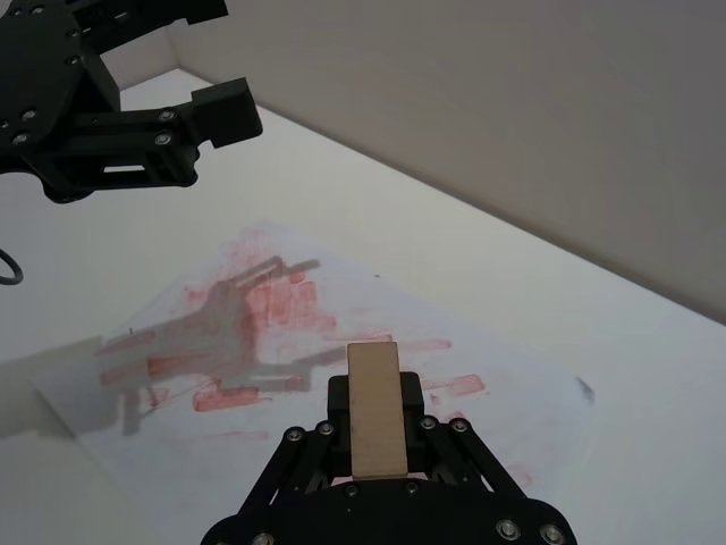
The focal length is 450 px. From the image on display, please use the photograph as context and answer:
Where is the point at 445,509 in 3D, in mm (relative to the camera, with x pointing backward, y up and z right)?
(-104, -55, 20)

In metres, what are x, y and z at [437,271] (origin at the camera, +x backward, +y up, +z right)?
(-0.335, 0.001, 0.057)

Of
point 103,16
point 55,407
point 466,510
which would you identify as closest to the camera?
point 466,510

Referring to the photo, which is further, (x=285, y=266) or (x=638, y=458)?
(x=285, y=266)

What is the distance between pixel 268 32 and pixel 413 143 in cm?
18.9

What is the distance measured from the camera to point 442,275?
13.11 inches

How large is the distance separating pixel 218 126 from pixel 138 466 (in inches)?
7.79

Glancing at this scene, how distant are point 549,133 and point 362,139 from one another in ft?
0.63

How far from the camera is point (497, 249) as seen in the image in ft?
1.14

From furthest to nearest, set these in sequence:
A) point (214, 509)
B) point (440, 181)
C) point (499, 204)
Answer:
point (440, 181) > point (499, 204) > point (214, 509)

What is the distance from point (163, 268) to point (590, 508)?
32.6cm

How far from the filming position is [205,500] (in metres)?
0.23

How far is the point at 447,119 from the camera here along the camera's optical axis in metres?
0.36

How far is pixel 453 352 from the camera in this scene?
0.29m

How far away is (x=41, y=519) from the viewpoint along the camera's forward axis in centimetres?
23.4

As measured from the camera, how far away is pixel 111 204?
414 mm

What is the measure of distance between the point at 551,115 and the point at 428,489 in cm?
26.4

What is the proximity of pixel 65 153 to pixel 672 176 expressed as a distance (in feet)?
1.00

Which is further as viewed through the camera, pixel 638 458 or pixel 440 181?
pixel 440 181

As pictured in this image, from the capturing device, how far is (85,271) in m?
0.35

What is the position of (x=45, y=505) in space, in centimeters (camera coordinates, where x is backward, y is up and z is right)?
(-23.9, -12.5, -17.0)

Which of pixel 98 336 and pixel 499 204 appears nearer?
pixel 98 336

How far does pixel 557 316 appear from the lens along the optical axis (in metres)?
0.30
